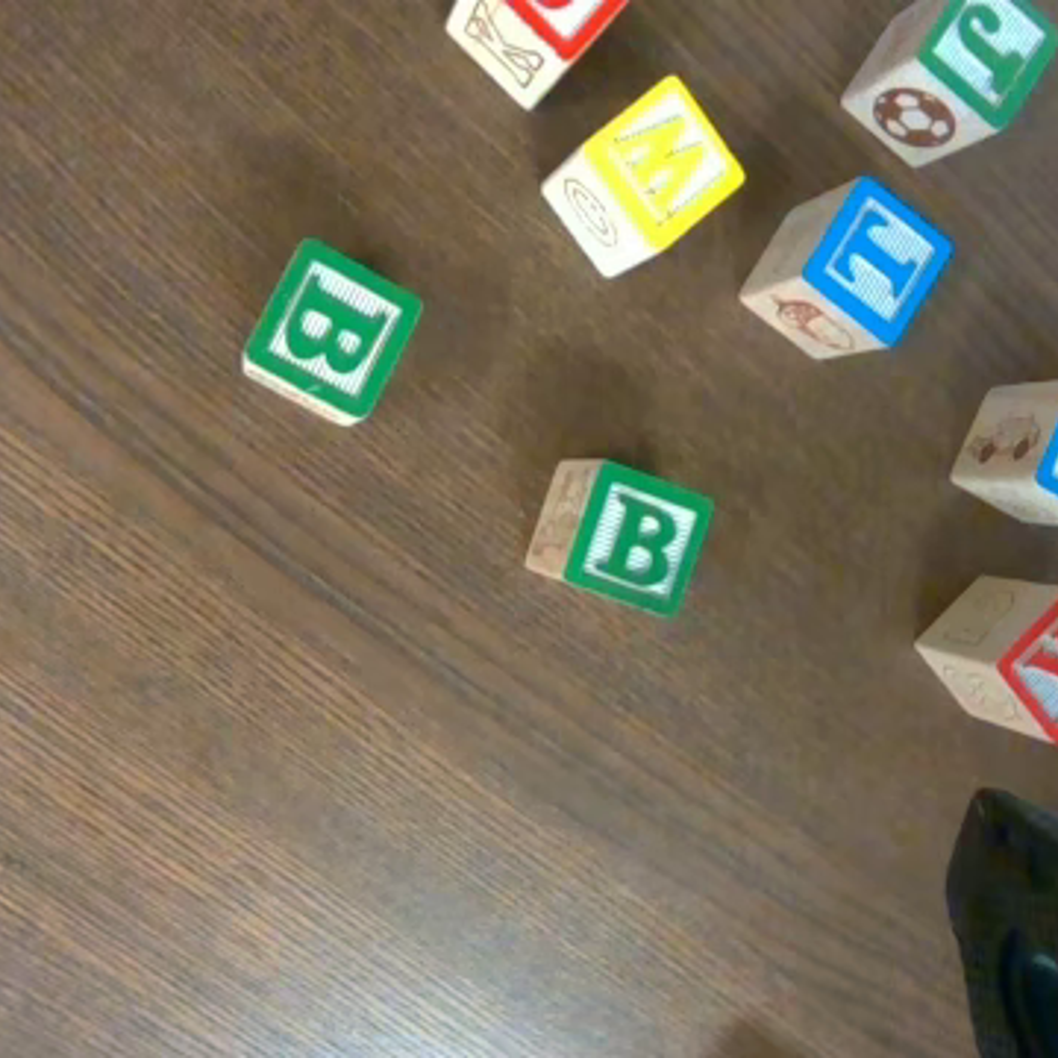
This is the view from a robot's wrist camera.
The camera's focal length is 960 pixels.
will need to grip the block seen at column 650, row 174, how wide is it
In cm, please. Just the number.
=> 2.8
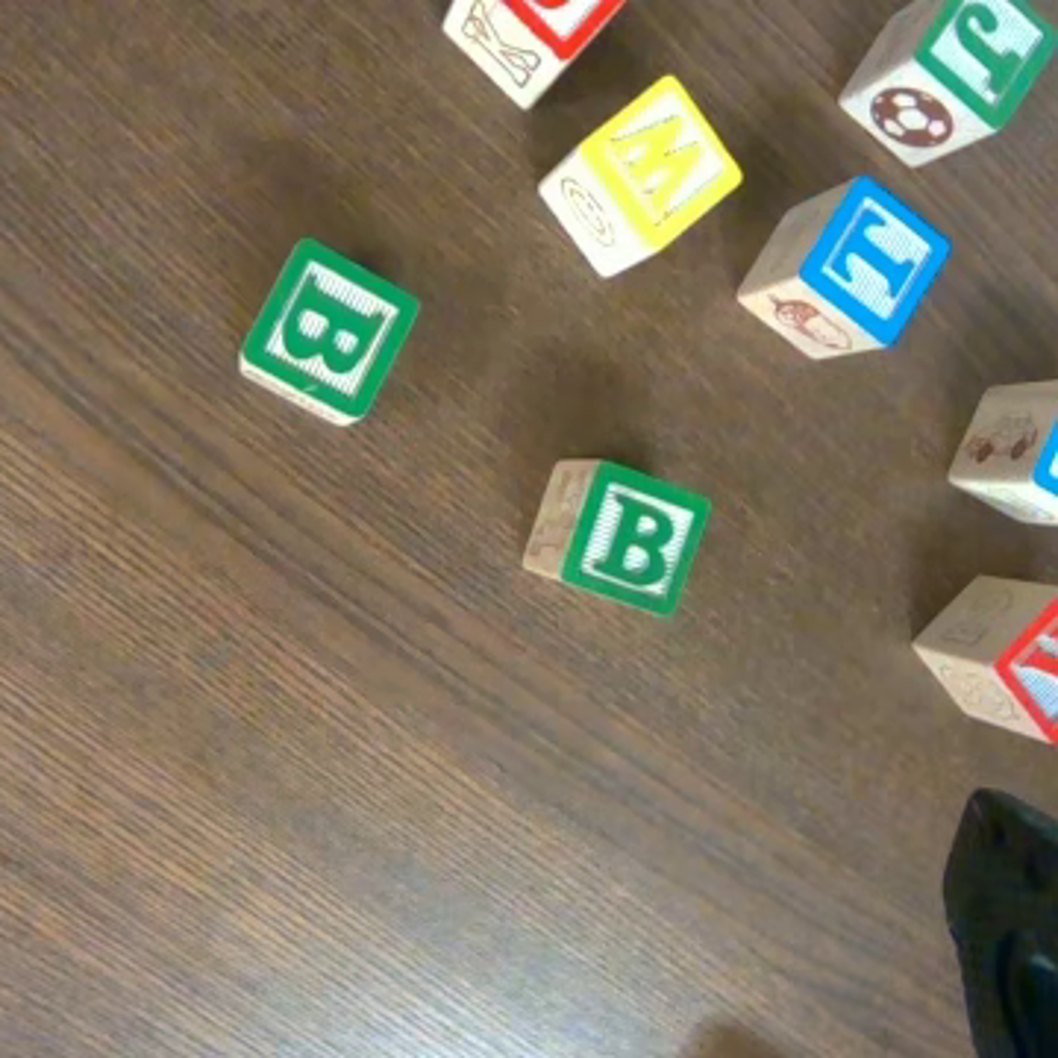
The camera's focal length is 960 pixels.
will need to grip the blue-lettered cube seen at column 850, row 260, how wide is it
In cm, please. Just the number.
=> 4.1
